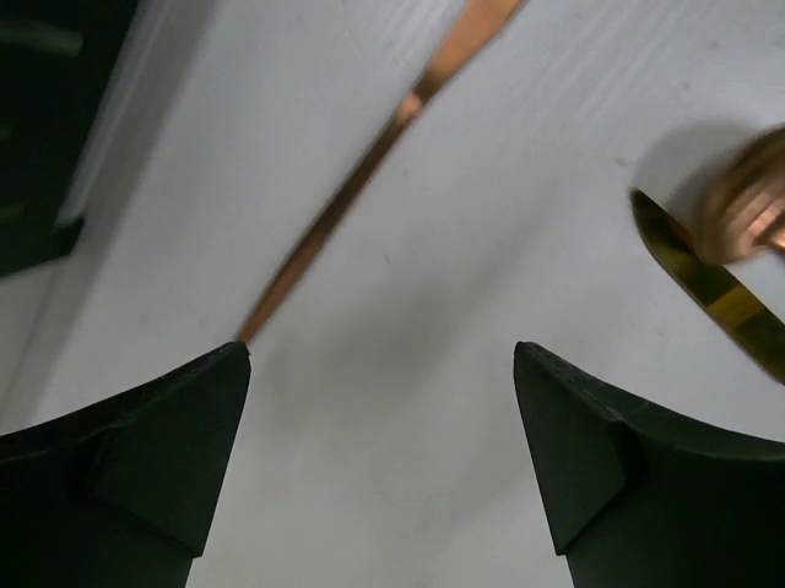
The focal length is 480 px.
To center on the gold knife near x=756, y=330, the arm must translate right.
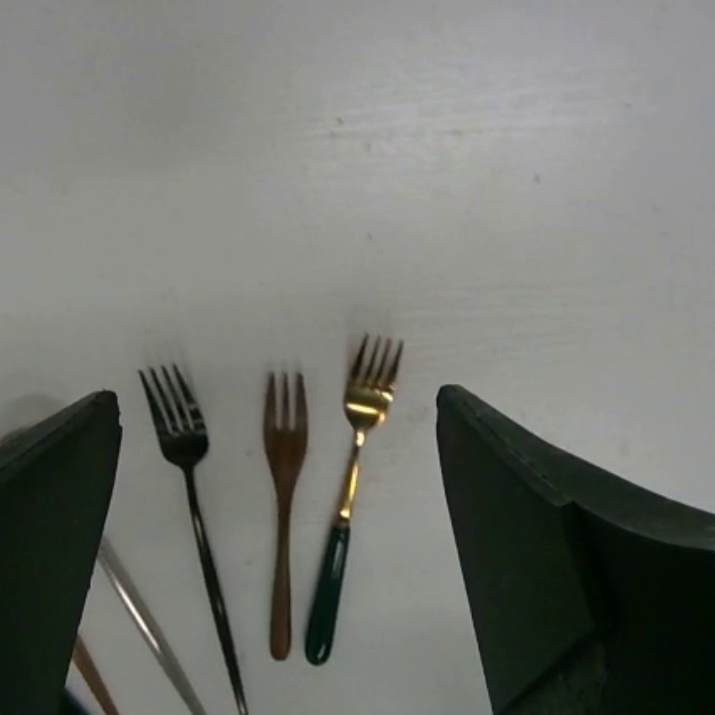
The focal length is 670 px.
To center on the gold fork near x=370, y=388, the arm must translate right.
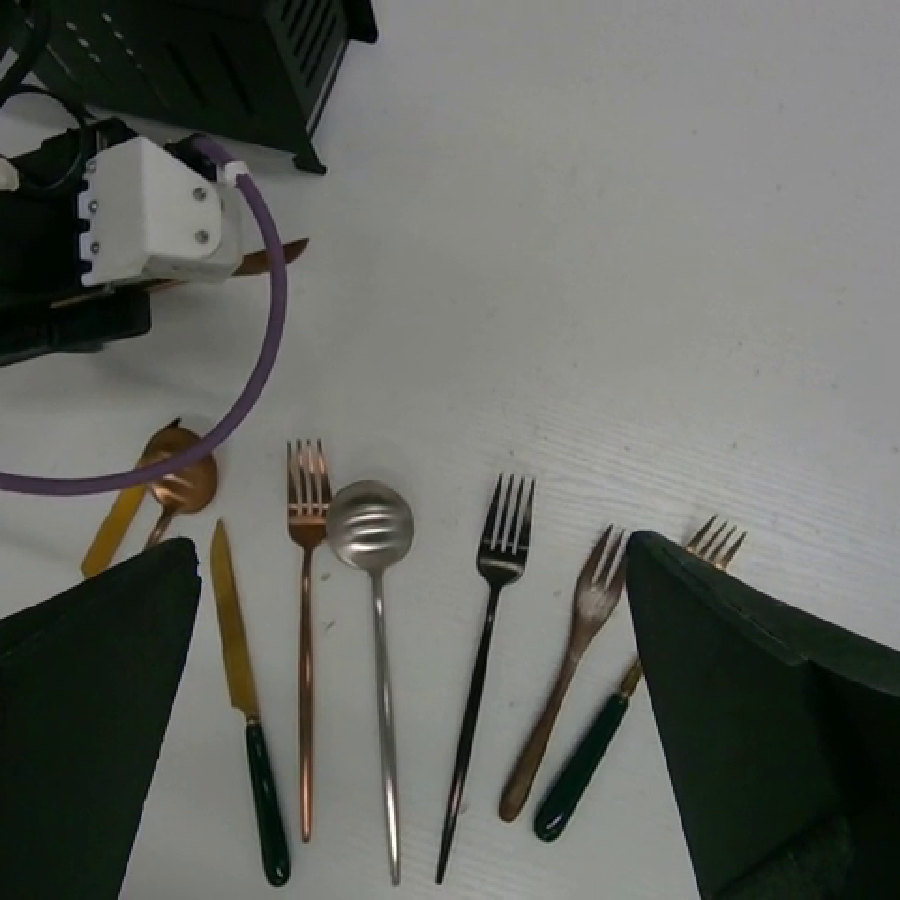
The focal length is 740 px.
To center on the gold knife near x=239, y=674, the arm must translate left.
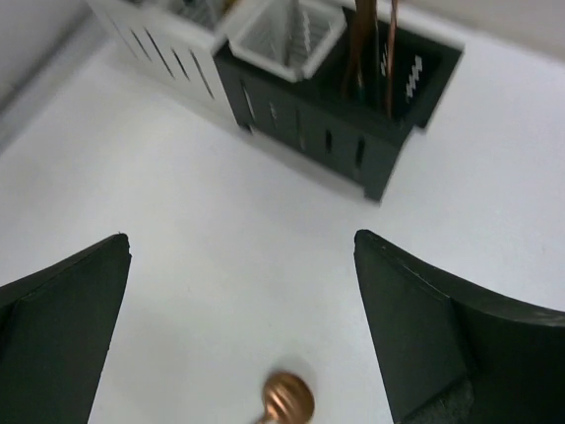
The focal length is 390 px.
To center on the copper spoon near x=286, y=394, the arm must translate right.
